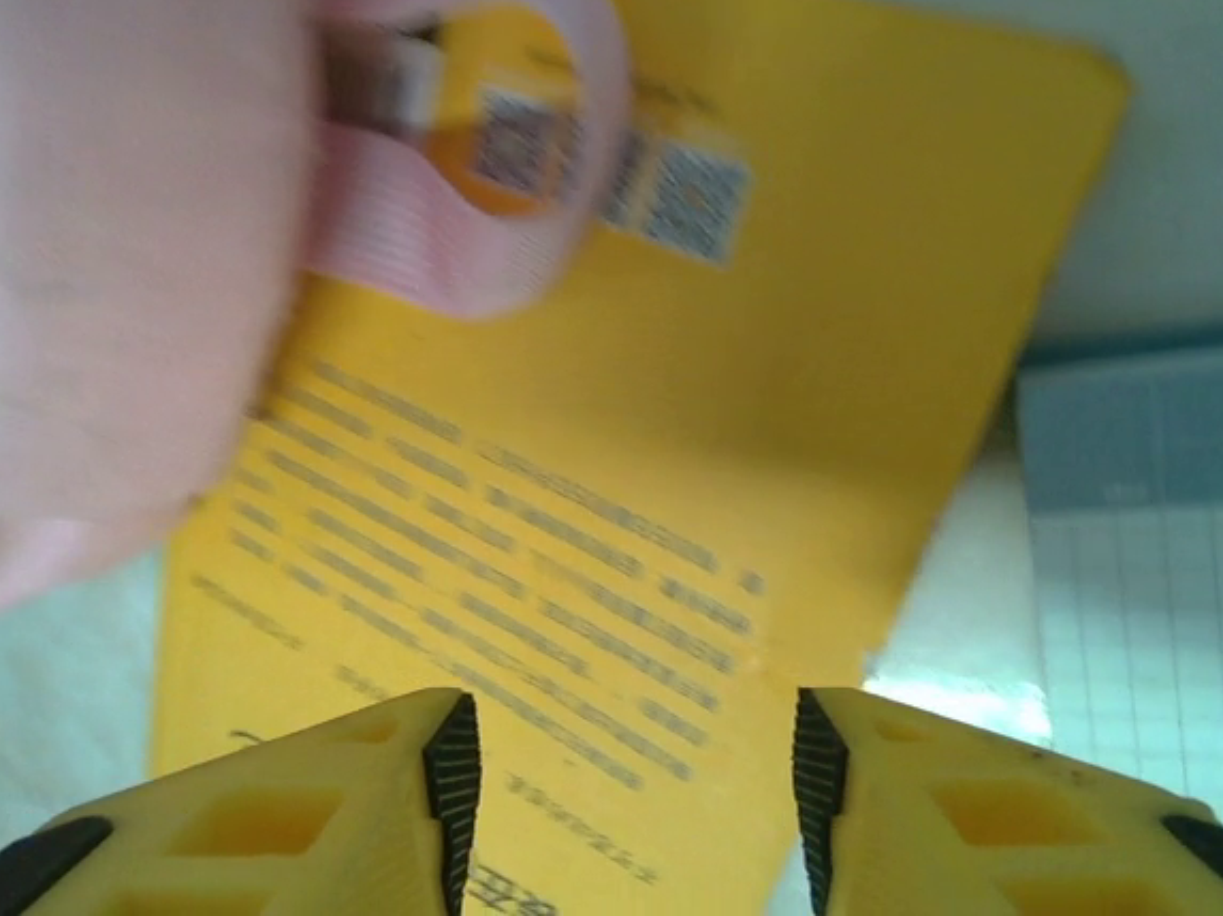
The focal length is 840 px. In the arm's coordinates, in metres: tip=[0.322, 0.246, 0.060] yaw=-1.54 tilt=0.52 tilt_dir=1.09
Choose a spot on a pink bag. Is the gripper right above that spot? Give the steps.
Pink bag: at (146, 167)
Spot straight below the gripper: (740, 608)
Gap right in the picture ≈ -0.059 m
Gap up in the picture ≈ 0.062 m
Picture right, in the arm's axes = (cos(yaw), sin(yaw)) = (cos(-1.54), sin(-1.54)) = (0.031, -1.000)
Picture up, in the arm's axes = (-sin(yaw), cos(yaw)) = (1.000, 0.031)
Move = gap right × picture right + gap up × picture up = -0.059 × (0.031, -1.000) + 0.062 × (1.000, 0.031) = (0.060, 0.061) m
Goal = tip + move = (0.322, 0.246) + (0.060, 0.061) = (0.382, 0.307) m
Length of the move = √(0.060² + 0.061²) = 0.086 m
Lined up (within 0.02 m)? 0.086 ≥ 0.02, so no
